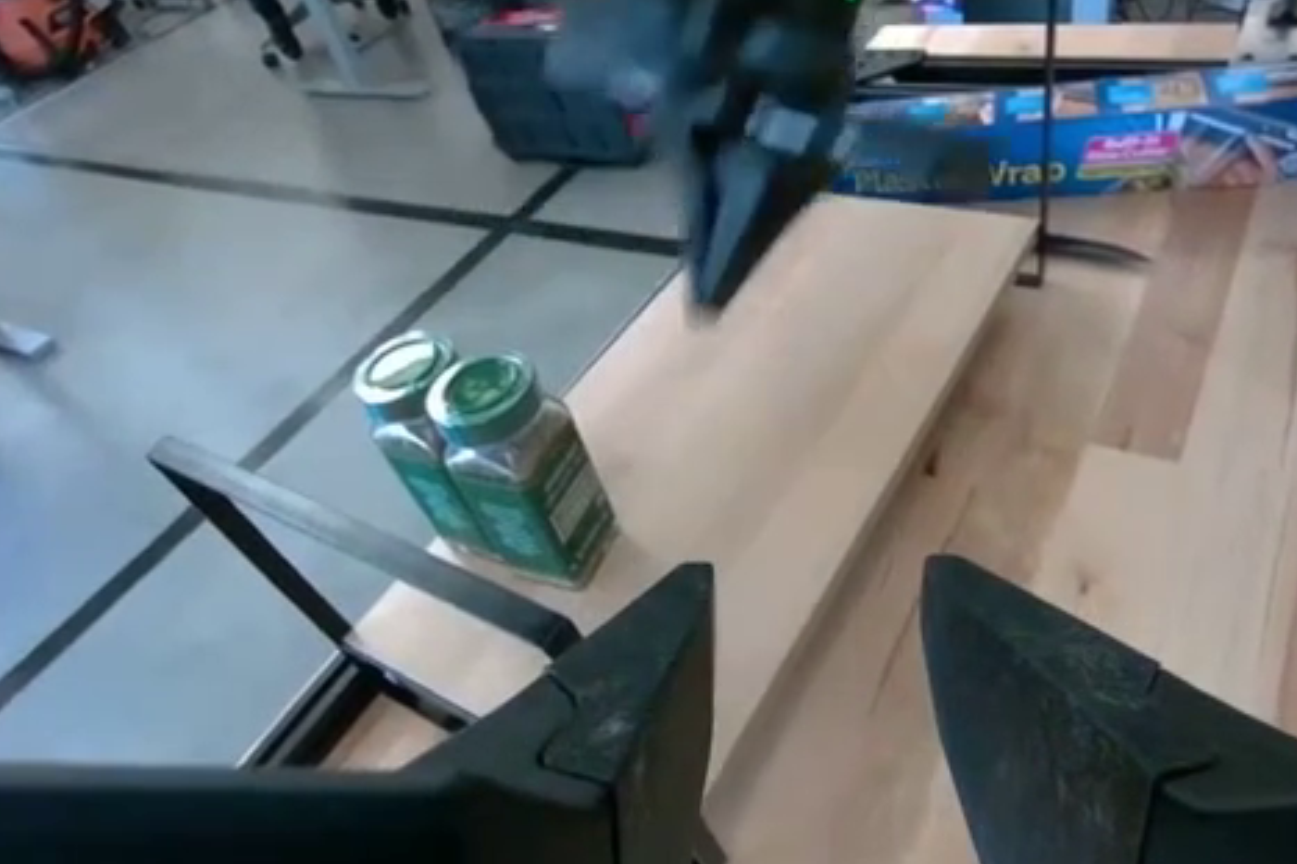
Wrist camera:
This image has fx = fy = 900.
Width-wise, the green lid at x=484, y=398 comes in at 1.7 in.
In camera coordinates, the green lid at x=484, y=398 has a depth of 13.7 in.
